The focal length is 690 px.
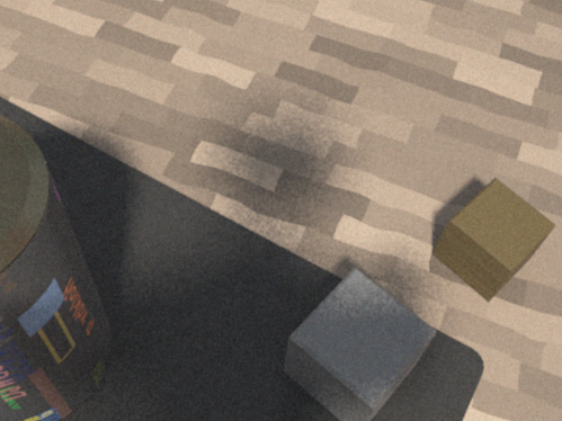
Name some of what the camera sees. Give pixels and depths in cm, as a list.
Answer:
- block [356,349]: 25.4 cm
- can [11,281]: 18.4 cm
- cube [492,239]: 29.1 cm

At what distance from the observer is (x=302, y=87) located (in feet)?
1.23

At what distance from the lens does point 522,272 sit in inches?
12.66

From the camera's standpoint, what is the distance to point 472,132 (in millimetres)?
365

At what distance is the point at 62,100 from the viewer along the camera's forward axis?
36.1cm

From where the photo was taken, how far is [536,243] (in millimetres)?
292

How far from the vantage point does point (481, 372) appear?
0.29m

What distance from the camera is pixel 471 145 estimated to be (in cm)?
36.0

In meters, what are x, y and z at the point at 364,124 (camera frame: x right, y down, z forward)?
(0.044, -0.045, 0.364)

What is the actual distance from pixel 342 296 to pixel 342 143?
0.11 meters

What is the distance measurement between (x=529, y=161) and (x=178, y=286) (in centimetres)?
19.1

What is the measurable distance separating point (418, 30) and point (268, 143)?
12.3cm

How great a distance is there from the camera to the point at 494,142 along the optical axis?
0.36 metres

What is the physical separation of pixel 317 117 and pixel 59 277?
7.51 inches

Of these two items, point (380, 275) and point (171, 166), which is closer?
point (380, 275)

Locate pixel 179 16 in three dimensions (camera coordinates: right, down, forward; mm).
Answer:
(-58, -111, 398)
